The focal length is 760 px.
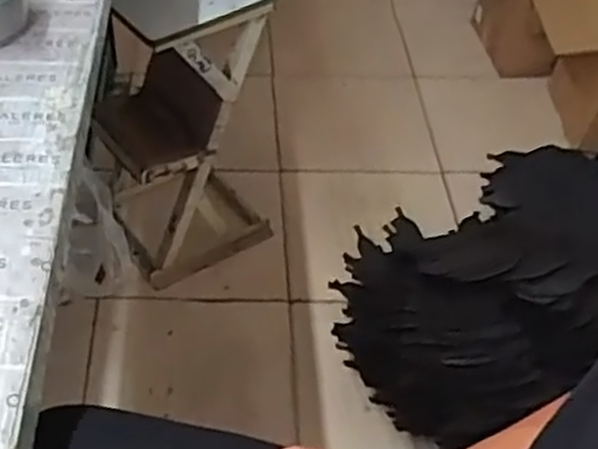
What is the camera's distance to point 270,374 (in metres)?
1.518

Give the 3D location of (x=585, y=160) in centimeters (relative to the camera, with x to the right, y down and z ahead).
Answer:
(64.4, -14.6, 180.2)

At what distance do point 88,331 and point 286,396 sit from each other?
0.402m

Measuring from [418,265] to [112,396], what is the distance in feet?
2.152

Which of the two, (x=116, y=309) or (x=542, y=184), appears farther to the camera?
(x=542, y=184)

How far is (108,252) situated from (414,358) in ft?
1.834

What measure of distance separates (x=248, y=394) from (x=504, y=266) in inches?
21.47

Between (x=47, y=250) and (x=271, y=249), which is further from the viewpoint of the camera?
(x=271, y=249)

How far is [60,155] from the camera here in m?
0.636

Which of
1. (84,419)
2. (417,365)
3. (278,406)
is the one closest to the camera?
(84,419)

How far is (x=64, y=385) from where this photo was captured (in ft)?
4.490

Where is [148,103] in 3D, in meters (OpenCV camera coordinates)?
(-0.335, -0.268, 1.649)

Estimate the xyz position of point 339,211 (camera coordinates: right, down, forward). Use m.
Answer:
(0.096, -0.032, 1.883)

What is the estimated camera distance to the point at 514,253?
1532 mm

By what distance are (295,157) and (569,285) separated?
748mm

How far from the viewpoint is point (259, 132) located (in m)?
2.008

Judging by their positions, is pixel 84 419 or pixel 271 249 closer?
pixel 84 419

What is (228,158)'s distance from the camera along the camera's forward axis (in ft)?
6.202

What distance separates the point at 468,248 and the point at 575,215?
259 mm

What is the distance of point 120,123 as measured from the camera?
165.6 cm

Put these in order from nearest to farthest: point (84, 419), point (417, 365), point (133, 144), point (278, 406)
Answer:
point (84, 419) → point (417, 365) → point (278, 406) → point (133, 144)

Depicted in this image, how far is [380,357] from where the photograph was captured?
1.368 metres

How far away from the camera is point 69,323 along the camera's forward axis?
1372 mm
